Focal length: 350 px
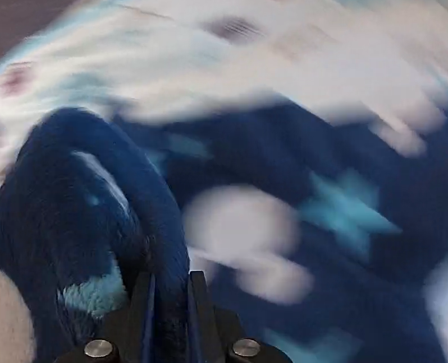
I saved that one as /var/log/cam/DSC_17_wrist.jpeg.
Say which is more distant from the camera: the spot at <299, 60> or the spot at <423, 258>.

The spot at <299, 60>.

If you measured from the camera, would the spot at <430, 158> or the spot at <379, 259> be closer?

The spot at <379, 259>.

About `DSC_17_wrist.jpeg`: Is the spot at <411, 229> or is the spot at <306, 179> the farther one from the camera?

The spot at <306, 179>.

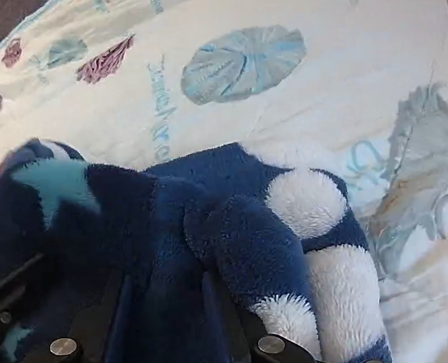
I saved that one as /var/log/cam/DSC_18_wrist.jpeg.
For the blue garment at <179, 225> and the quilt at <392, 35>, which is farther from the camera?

The quilt.

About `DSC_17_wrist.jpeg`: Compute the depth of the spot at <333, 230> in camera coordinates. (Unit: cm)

18.7 centimeters.

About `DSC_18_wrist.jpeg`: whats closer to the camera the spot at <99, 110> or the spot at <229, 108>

The spot at <229, 108>.

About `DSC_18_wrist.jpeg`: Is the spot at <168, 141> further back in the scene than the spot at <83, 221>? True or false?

True.

